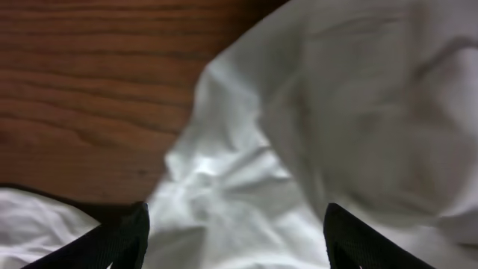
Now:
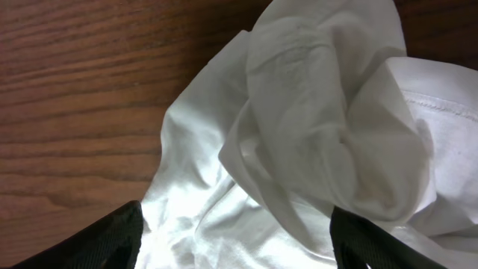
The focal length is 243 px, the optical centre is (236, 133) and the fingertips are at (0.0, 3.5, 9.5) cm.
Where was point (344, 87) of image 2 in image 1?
[412, 66]
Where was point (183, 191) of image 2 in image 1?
[209, 150]
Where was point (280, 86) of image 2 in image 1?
[341, 54]
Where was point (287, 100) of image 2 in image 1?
[345, 71]
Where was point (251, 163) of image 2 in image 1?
[288, 133]
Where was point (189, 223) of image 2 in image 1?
[208, 182]
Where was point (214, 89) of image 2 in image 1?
[262, 51]
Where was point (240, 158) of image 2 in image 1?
[280, 126]
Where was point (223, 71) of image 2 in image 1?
[275, 32]
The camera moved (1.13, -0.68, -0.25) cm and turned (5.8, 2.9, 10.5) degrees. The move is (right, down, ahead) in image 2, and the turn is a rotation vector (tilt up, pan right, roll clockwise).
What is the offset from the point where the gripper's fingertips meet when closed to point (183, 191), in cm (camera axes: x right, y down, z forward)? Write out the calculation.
Same point in image 1: (209, 150)
Lens distortion: small
Corrected for the turn = (209, 150) rotated by (-5.8, -2.9, -10.5) degrees = (202, 181)
Parallax in x = 202 - 183 = 19 px
Pixels from centre = 202 - 236 = -34 px
Depth = (focal length × move right - pixels from centre × move ahead) / parallax = (243 × 1.13 - (-34) × (-0.25)) / 19 = (274.59 - 8.5) / 19 = 266.09 / 19 = 14.0 cm
Right of the camera = (x - centre x) × depth / focal length = (183 - 236) × 14.0 / 243 = -3.1 cm
Down from the camera = (y - centre y) × depth / focal length = (191 - 133) × 14.0 / 243 = 3.3 cm
From the fingertips = (right, down, depth) - fingertips = (-3.1, 3.3, 14.0) - (0.0, 3.5, 9.5) = (-3.1, -0.2, 4.5) cm
If I closed now, would that point be between the fingertips? no
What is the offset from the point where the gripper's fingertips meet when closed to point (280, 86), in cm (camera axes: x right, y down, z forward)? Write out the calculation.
Same point in image 1: (341, 54)
Lens distortion: small
Corrected for the turn = (341, 54) rotated by (-5.8, -2.9, -10.5) degrees = (311, 66)
Parallax in x = 311 - 280 = 31 px
Pixels from centre = 311 - 236 = 75 px
Depth = (focal length × move right - pixels from centre × move ahead) / parallax = (243 × 1.13 - 75 × (-0.25)) / 31 = (274.59 - (-18.75)) / 31 = 293.34 / 31 = 9.5 cm
Right of the camera = (x - centre x) × depth / focal length = (280 - 236) × 9.5 / 243 = 1.7 cm
Down from the camera = (y - centre y) × depth / focal length = (86 - 133) × 9.5 / 243 = -1.8 cm
From the fingertips = (right, down, depth) - fingertips = (1.7, -1.8, 9.5) - (0.0, 3.5, 9.5) = (1.7, -5.3, 0.0) cm
If I closed now, would that point be between the fingertips? no
